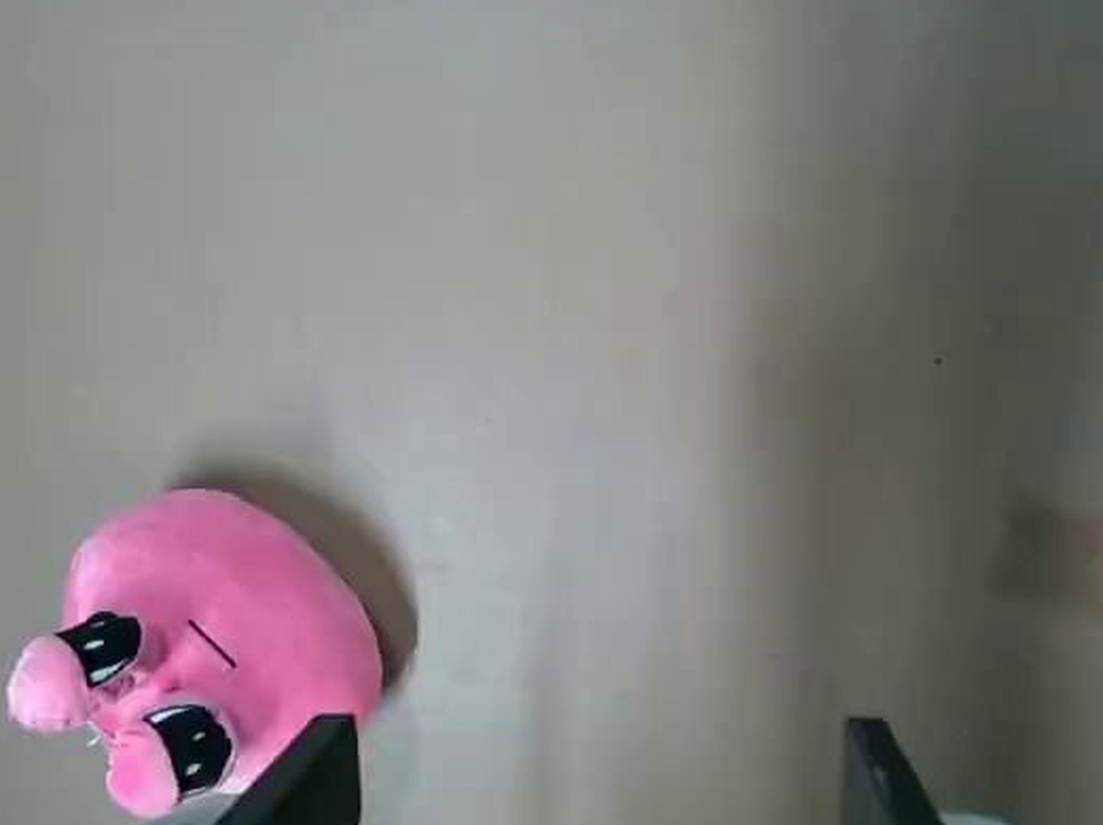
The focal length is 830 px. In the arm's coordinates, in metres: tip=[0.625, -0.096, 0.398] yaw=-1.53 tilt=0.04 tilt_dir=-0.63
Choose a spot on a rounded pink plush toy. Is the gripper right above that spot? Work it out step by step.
Rounded pink plush toy: pixel (210, 635)
Going straight down, the gripper lands at: (632, 480)
Offset right in the image ≈ -0.224 m
Offset up in the image ≈ -0.067 m
Image right, in the arm's axes = (cos(yaw), sin(yaw)) = (cos(-1.53), sin(-1.53)) = (0.041, -0.999)
Image up, in the arm's axes = (-sin(yaw), cos(yaw)) = (0.999, 0.041)
Move = offset right × image right + offset up × image up = -0.224 × (0.041, -0.999) + (-0.067) × (0.999, 0.041) = (-0.076, 0.221) m
New position = tip + move = (0.625, -0.096) + (-0.076, 0.221) = (0.549, 0.125) m
Distance to move = √((-0.076)² + 0.221²) = 0.234 m
Lined up (within 0.02 m)? 0.234 ≥ 0.02, so no
